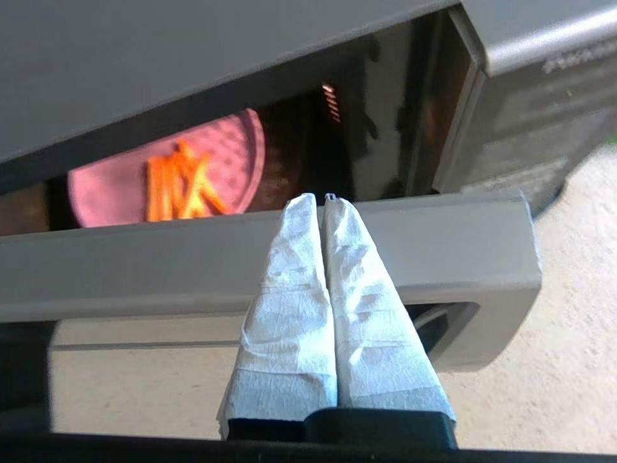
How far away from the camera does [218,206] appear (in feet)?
1.315

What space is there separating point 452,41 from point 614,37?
5.3 cm

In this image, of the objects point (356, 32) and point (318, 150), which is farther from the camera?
point (318, 150)

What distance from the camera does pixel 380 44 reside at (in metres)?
0.171

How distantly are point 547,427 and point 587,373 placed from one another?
5.6 cm

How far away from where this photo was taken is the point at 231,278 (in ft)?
0.469

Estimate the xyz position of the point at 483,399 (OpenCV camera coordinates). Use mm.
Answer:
(151, 145, 369)

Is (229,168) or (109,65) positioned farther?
(229,168)

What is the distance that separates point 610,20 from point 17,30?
0.859ft

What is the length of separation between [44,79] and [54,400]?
1.265ft

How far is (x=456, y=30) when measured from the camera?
156mm

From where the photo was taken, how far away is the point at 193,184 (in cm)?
40.5

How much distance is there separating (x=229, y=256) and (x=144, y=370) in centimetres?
34.1

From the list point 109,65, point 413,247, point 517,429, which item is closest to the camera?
point 413,247

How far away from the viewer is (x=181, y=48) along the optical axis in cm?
17.9

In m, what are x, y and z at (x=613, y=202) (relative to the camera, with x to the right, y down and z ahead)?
(0.279, -0.027, 0.399)

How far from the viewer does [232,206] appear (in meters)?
0.399

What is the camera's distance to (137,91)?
6.93 inches

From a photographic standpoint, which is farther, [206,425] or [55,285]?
[206,425]

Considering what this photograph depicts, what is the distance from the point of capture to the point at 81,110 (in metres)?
0.179

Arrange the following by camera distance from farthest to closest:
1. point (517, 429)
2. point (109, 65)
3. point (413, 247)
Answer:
point (517, 429)
point (109, 65)
point (413, 247)

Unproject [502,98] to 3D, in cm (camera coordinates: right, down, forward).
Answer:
(7.5, -5.1, 16.6)

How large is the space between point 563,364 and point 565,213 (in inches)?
5.42
